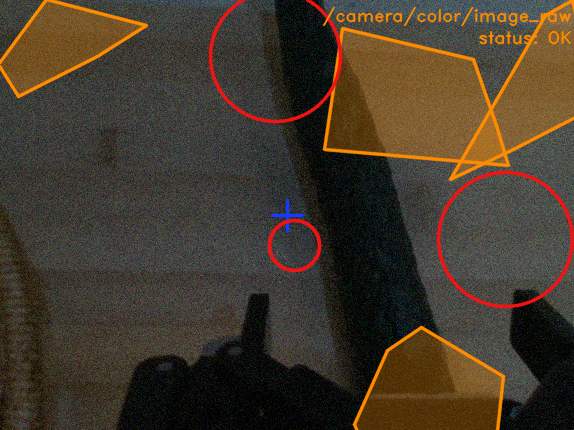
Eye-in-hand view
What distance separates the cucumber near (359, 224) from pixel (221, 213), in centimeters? 7.0 centimetres
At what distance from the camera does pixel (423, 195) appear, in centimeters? 27.1 centimetres
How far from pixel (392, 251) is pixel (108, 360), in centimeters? 13.1 centimetres
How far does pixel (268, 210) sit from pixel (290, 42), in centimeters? 8.1 centimetres
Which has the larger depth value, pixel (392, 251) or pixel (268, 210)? pixel (268, 210)
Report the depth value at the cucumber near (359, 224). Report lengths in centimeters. 22.7 centimetres
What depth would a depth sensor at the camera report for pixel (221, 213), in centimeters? 26.0 centimetres
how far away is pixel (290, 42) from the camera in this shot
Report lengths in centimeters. 25.8 centimetres
